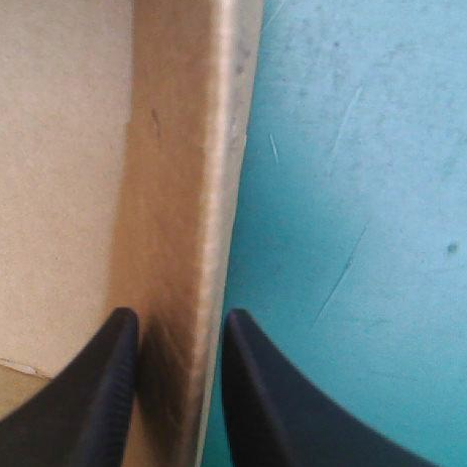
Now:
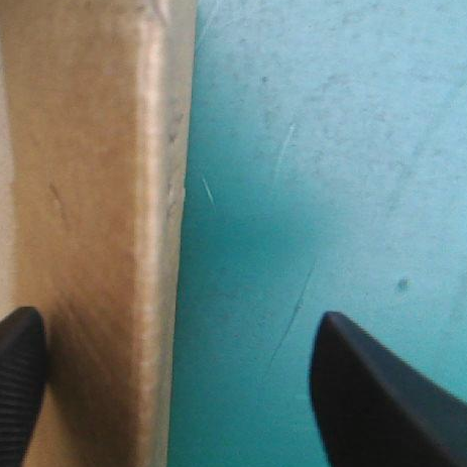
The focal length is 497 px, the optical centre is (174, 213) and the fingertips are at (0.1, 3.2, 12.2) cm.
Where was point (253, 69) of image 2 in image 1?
[327, 34]
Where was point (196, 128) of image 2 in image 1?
[268, 87]
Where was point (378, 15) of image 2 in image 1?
out of view
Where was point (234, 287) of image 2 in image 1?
[288, 241]
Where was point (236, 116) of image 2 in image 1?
[307, 77]
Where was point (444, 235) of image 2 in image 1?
out of view
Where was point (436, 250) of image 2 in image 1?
out of view
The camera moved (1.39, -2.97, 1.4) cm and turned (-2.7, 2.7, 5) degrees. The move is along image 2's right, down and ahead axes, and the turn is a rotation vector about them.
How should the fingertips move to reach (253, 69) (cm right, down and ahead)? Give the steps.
Match in image 1: (327, 34)
Lens distortion: small
With the camera's turn undone = (327, 34) rotated by (2.7, -2.7, -5) degrees = (287, -2)
Parallax in y = -2 - 69 = -71 px
Pixels from centre = -2 - 213 = -215 px
Depth = (focal length * move down - pixels from centre * move ahead) / parallax = (497 * (-2.97) - (-215) * 1.4) / (-71) = (-1476.09 - (-301)) / (-71) = -1175.09 / (-71) = 16.6 cm
Right of the camera = (x - centre x) * depth / focal length = (253 - 174) * 16.6 / 497 = 2.6 cm
Down from the camera = (y - centre y) * depth / focal length = (69 - 213) * 16.6 / 497 = -4.8 cm
From the fingertips = (right, down, depth) - fingertips = (2.6, -4.8, 16.6) - (0.1, 3.2, 12.2) = (2.5, -8.0, 4.4) cm
Would closing now pinch that exact spot? no
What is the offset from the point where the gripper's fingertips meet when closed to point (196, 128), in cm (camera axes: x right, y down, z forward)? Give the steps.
Match in image 1: (268, 87)
Lens distortion: small
With the camera's turn undone = (268, 87) rotated by (2.7, -2.7, -5) degrees = (233, 56)
Parallax in y = 56 - 128 = -72 px
Pixels from centre = 56 - 213 = -157 px
Depth = (focal length * move down - pixels from centre * move ahead) / parallax = (497 * (-2.97) - (-157) * 1.4) / (-72) = (-1476.09 - (-219.8)) / (-72) = -1256.29 / (-72) = 17.4 cm
Right of the camera = (x - centre x) * depth / focal length = (196 - 174) * 17.4 / 497 = 0.8 cm
Down from the camera = (y - centre y) * depth / focal length = (128 - 213) * 17.4 / 497 = -3.0 cm
From the fingertips = (right, down, depth) - fingertips = (0.8, -3.0, 17.4) - (0.1, 3.2, 12.2) = (0.7, -6.2, 5.2) cm
Would closing now pinch that exact spot? no
